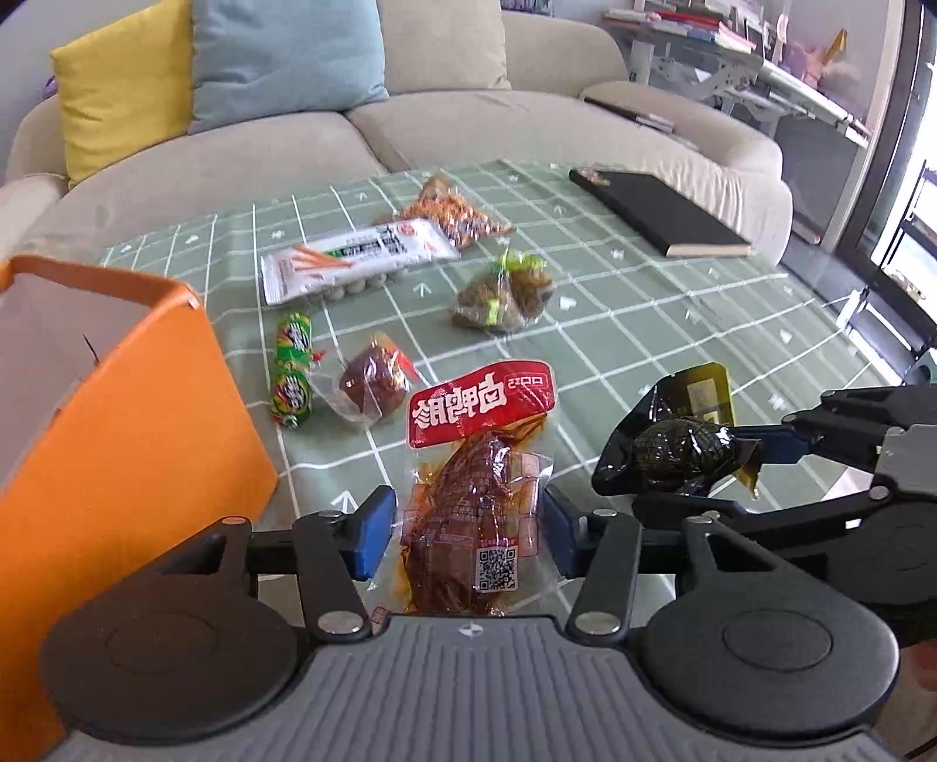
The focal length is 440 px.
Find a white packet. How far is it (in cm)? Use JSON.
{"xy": [366, 252], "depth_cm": 29.1}
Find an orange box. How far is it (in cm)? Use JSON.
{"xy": [132, 443], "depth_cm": 10.0}
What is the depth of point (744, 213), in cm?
78.5
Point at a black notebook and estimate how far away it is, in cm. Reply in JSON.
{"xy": [672, 223], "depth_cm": 41.2}
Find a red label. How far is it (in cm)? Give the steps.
Position in the image: (505, 393)
Edge pixels: (407, 425), (552, 377)
Apparent span = √((552 − 407)² + (425 − 377)²) = 153 px
True span ≈ 6.0 cm
Distance from the camera = focal length × true span ÷ apparent span = 440 × 6.0 ÷ 153 = 17.3 cm
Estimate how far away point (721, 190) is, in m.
0.73
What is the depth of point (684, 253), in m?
0.39
